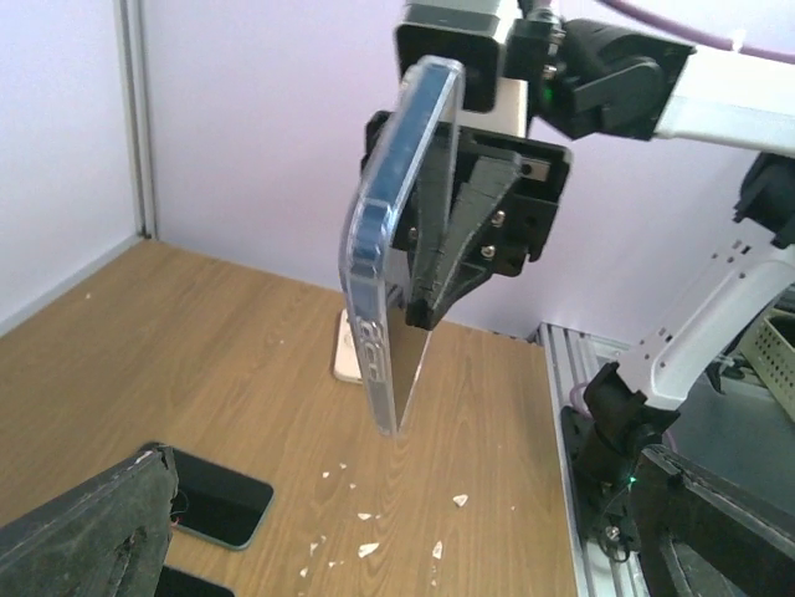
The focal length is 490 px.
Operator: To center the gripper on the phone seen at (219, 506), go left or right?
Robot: left
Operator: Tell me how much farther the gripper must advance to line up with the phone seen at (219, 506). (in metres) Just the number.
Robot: 0.262
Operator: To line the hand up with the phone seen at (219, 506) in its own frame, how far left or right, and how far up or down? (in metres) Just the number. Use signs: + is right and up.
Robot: (-0.169, -0.302)
